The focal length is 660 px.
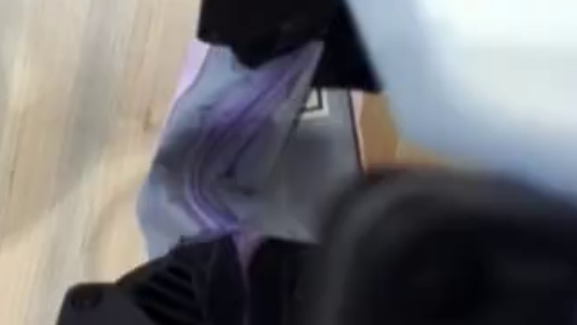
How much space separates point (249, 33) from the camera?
7.88 inches

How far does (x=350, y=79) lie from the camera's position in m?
0.238

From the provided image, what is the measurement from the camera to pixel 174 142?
0.756 feet

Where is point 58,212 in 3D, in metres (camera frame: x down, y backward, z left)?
(0.026, -0.329, 0.118)

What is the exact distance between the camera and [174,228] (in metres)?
0.219

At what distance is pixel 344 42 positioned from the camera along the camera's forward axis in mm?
234

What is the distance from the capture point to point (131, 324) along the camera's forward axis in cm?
13.5

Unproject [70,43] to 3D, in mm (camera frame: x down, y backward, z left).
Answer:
(-58, -318, 107)

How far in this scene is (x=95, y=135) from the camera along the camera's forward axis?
32.3 cm

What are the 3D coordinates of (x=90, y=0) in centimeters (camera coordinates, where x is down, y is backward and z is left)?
(-7.8, -31.5, 9.6)

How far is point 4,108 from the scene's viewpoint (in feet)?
1.060

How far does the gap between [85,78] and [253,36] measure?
0.148m

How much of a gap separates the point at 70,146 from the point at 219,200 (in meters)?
0.134

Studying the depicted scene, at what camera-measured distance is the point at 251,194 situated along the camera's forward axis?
0.226 m
